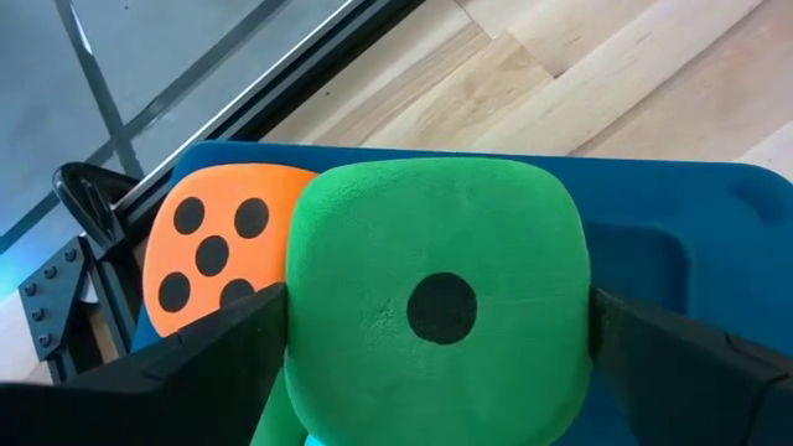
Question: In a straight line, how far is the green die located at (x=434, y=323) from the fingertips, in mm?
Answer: 15 mm

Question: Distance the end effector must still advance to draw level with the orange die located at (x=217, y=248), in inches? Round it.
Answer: 2 in

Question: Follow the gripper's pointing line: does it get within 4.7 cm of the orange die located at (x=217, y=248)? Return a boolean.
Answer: False

